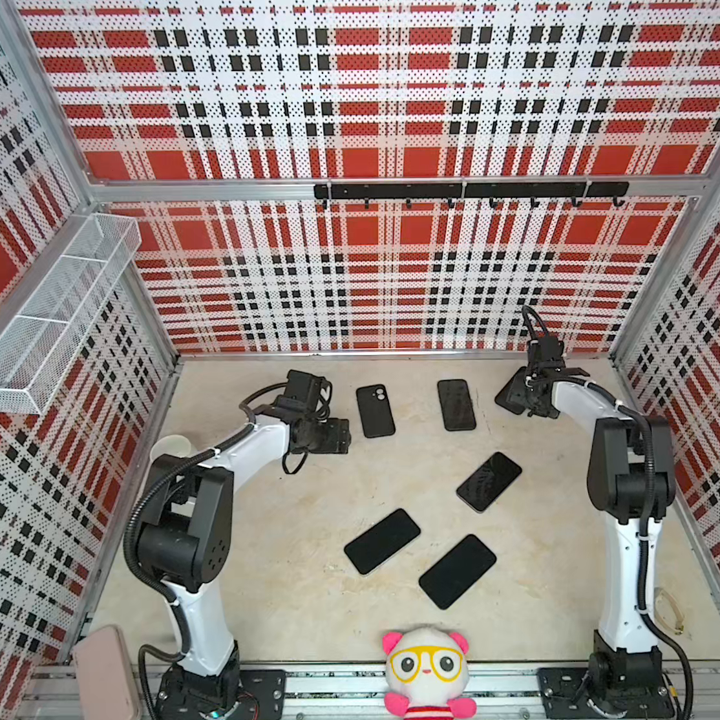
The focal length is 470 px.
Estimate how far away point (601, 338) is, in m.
1.231
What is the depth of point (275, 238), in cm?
102.0
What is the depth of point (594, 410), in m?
0.691
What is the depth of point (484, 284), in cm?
113.5
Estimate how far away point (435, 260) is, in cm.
107.8
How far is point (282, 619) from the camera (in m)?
0.830
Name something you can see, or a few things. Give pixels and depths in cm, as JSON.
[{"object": "black phone", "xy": [397, 529], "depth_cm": 93.0}, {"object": "black phone", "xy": [468, 558], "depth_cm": 89.5}, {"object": "pink panda plush toy", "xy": [426, 670], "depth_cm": 70.1}, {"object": "black phone case", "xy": [377, 418], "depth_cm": 110.0}]
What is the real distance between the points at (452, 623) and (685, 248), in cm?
88.8
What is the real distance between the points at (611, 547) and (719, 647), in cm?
37.5
